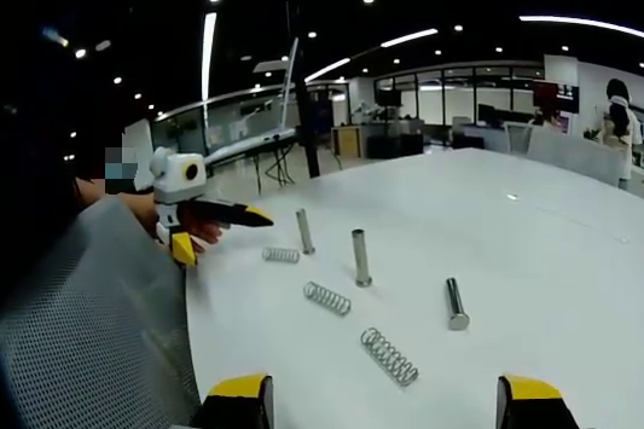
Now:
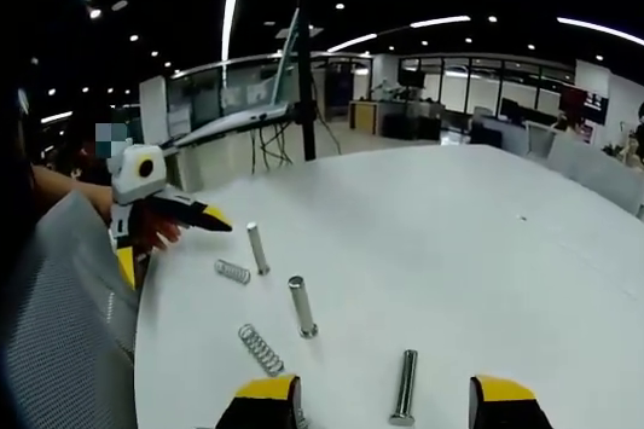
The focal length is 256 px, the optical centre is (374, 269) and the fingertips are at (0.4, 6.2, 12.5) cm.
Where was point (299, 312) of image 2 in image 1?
[357, 262]
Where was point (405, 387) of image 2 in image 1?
[455, 298]
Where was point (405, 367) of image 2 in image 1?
[450, 288]
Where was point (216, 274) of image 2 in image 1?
[264, 261]
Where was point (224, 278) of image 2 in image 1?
[272, 262]
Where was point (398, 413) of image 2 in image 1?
[456, 314]
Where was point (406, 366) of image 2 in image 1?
[451, 287]
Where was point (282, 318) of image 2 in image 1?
[338, 277]
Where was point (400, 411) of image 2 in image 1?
[457, 312]
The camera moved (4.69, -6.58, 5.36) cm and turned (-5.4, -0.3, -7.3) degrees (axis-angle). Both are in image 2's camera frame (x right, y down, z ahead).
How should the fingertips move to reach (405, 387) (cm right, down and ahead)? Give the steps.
In image 1: (455, 298)
Lens distortion: small
With the camera's turn undone = (455, 298) rotated by (5.4, 0.3, 7.3) degrees = (453, 284)
Disparity in y = 284 - 387 = -103 px
Pixels from centre = 284 - 269 = 15 px
Depth = (focal length * move down - pixels from centre * move ahead) / disparity = (256 * (-6.58) - 15 * 5.36) / (-103) = (-1684.48 - 80.4) / (-103) = -1764.88 / (-103) = 17.1 cm
Right of the camera: about 2.2 cm
Down from the camera: about 8.5 cm
From the fingertips = (right, down, depth) - fingertips = (2.2, 8.5, 17.1) - (0.4, 6.2, 12.5) = (1.8, 2.3, 4.6) cm
Between the fingers? no
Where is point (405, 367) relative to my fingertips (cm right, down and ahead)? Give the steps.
In image 1: (450, 288)
Lens distortion: small
With the camera's turn undone = (450, 288) rotated by (5.4, 0.3, 7.3) degrees = (450, 273)
Disparity in y = 273 - 367 = -94 px
Pixels from centre = 273 - 269 = 4 px
Depth = (focal length * move down - pixels from centre * move ahead) / disparity = (256 * (-6.58) - 4 * 5.36) / (-94) = (-1684.48 - 21.44) / (-94) = -1705.92 / (-94) = 18.1 cm
Right of the camera: about 2.3 cm
Down from the camera: about 7.4 cm
From the fingertips = (right, down, depth) - fingertips = (2.3, 7.4, 18.1) - (0.4, 6.2, 12.5) = (1.9, 1.2, 5.6) cm
Between the fingers? no
